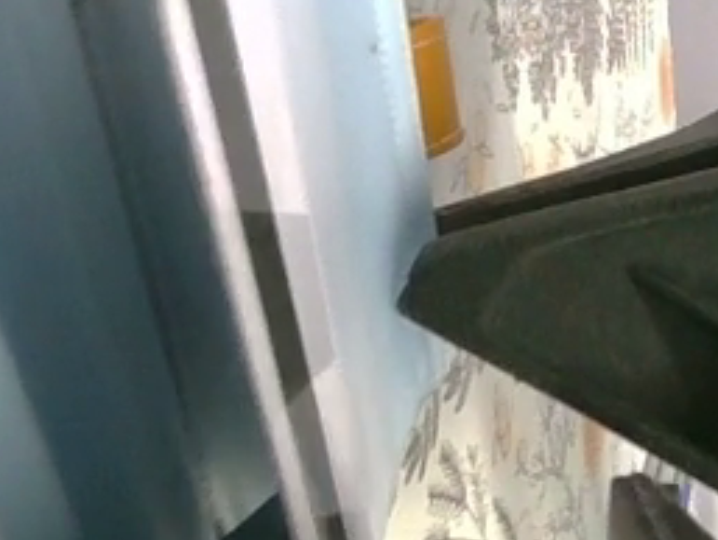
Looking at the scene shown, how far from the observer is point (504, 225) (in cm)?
18.0

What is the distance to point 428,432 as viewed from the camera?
0.24 meters

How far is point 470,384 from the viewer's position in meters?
0.26

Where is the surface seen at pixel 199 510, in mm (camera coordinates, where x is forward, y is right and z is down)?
(152, -20, 30)

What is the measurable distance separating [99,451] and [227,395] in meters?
0.03

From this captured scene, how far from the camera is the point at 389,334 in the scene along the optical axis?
0.18 metres

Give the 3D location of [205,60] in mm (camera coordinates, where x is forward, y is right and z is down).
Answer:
(110, -13, -18)

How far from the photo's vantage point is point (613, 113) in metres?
0.42

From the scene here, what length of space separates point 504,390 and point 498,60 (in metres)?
0.08

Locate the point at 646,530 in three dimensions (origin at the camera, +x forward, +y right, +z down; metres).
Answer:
(0.114, 0.028, 0.026)

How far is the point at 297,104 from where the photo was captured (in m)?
0.14

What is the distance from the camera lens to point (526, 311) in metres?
0.18

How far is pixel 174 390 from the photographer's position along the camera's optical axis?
14.9cm

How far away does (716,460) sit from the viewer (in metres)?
0.19
